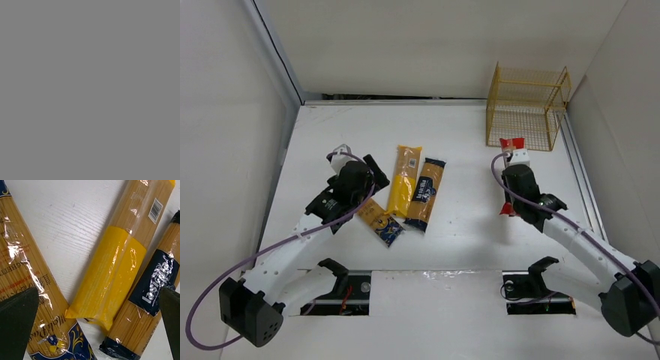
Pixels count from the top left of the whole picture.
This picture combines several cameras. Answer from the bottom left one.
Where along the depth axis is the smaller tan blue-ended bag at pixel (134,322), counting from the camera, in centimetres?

31.5 cm

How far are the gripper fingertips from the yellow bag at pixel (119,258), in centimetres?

16.2 cm

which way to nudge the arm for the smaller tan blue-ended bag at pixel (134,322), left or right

right

